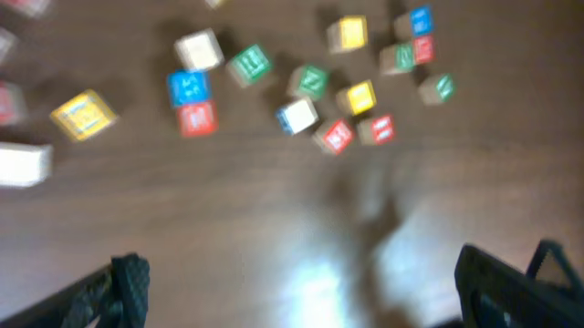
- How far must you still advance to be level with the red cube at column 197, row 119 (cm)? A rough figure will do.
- 21 cm
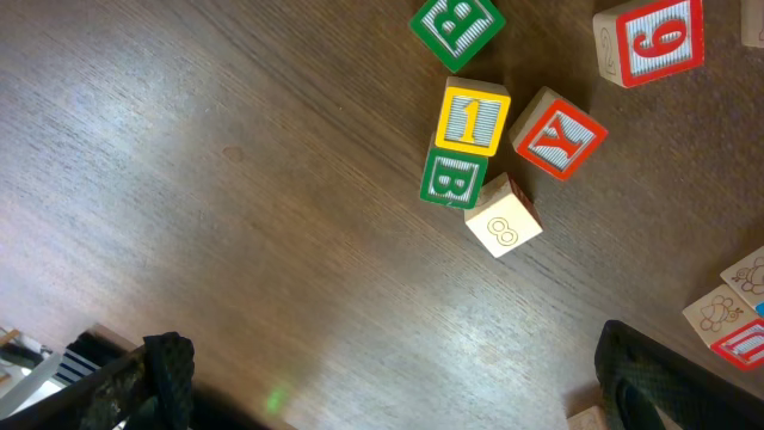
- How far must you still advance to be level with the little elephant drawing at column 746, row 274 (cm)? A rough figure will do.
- 11 cm
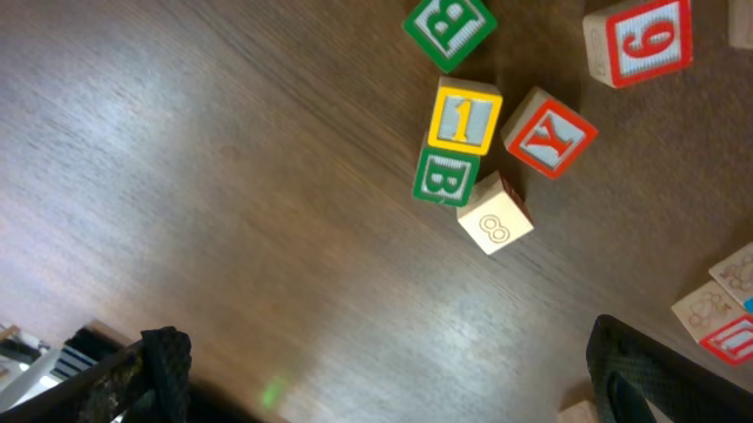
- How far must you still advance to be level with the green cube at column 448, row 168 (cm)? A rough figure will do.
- 12 cm
